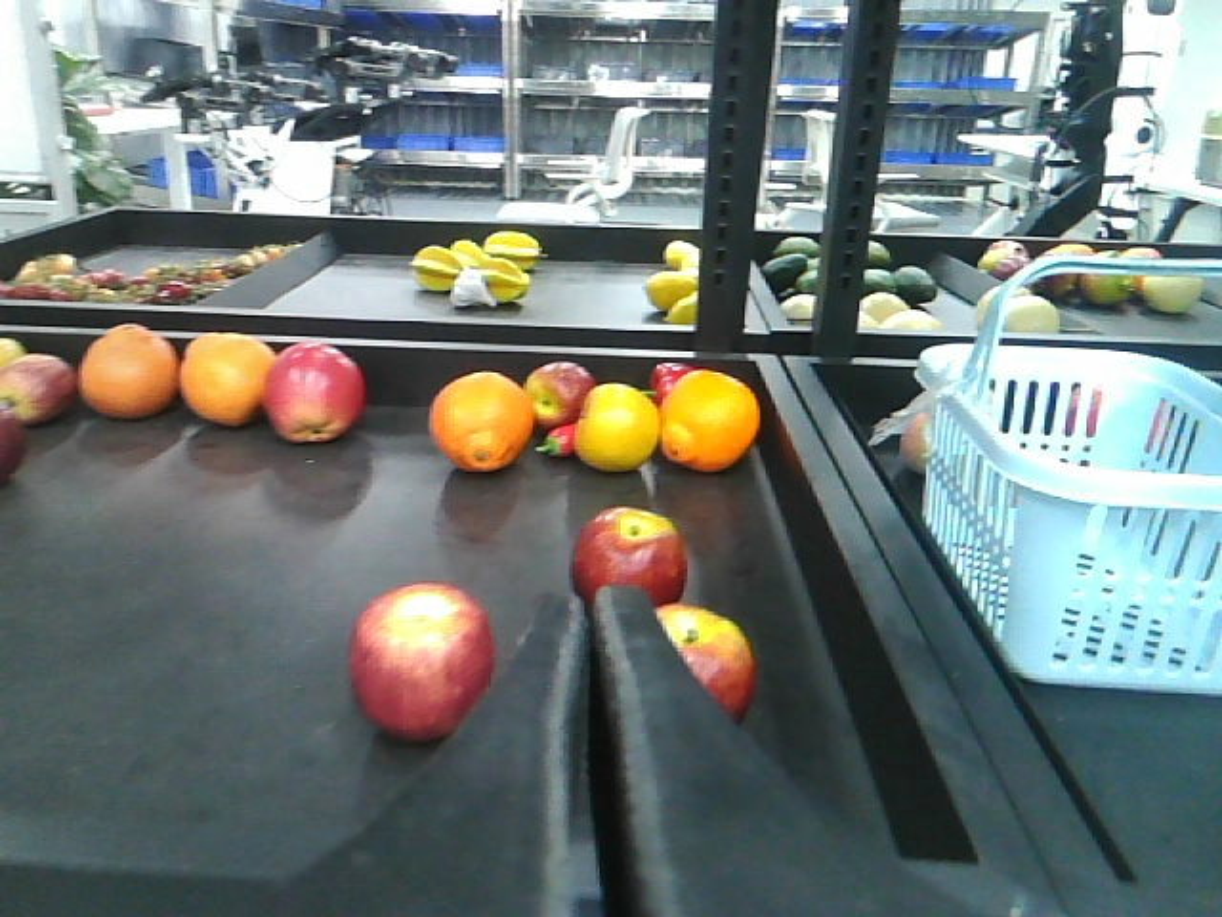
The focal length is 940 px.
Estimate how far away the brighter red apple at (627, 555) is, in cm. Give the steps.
Real size: about 7.2 cm
Endpoints: (573, 554), (686, 557)
Size in pixels = sqrt((686 - 573)^2 + (557 - 554)^2) = 113 px
Depth = focal length * real size / size in pixels = 940 * 7.2 / 113 = 59.9 cm
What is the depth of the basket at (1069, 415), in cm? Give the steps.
Real size: about 26.2 cm
Endpoints: (1069, 256), (1069, 684)
Size in pixels = 684 - 256 = 428 px
Depth = focal length * real size / size in pixels = 940 * 26.2 / 428 = 57.5 cm
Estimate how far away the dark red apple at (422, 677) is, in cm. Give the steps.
Real size: about 8.3 cm
Endpoints: (422, 583), (422, 740)
Size in pixels = 740 - 583 = 157 px
Depth = focal length * real size / size in pixels = 940 * 8.3 / 157 = 49.7 cm
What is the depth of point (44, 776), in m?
0.487
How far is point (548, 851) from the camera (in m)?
0.065
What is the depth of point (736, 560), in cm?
72.2
